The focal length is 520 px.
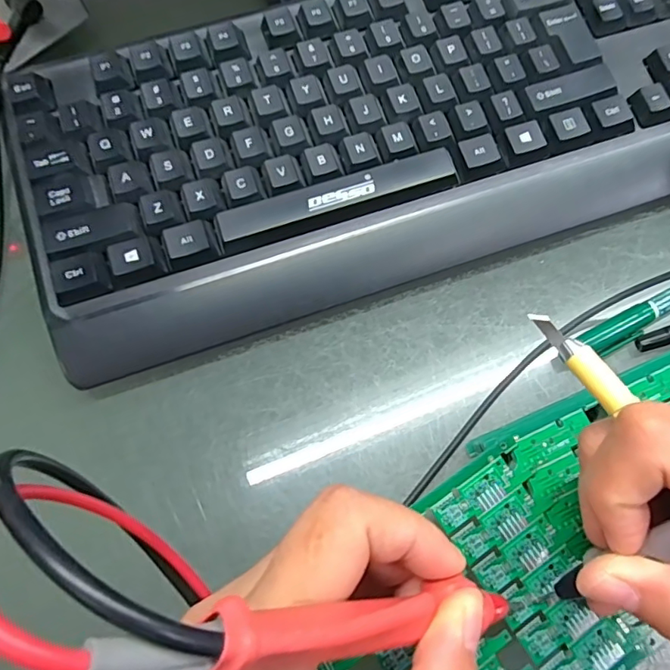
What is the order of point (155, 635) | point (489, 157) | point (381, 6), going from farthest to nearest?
point (381, 6) > point (489, 157) > point (155, 635)

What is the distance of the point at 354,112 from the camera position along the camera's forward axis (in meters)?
0.254

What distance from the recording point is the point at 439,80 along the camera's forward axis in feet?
0.836

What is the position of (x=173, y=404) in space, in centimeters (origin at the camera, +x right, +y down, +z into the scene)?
(-7.2, 3.2, 25.4)

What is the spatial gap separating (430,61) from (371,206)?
3.30 inches

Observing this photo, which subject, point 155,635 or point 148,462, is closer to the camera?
point 155,635

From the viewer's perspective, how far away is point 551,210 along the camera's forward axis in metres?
0.246

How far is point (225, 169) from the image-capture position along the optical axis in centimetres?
25.3

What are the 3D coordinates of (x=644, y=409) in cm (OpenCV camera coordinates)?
(7.9, 1.9, 12.2)

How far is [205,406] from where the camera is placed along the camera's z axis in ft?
0.824

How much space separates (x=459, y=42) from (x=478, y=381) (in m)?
0.172

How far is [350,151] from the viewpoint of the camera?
0.249 metres

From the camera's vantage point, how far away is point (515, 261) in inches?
10.05

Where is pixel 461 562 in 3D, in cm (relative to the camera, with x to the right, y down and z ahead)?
(3.7, 6.5, 14.5)

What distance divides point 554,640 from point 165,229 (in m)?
0.228

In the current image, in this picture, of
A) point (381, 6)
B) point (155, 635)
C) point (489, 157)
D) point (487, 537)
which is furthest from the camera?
point (381, 6)

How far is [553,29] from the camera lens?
10.12 inches

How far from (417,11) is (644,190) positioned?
14.9cm

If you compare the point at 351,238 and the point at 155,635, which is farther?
the point at 351,238

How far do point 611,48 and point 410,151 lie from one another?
0.444ft

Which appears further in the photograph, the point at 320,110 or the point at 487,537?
the point at 320,110

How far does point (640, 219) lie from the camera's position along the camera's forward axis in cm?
25.4

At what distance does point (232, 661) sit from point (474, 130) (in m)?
0.236
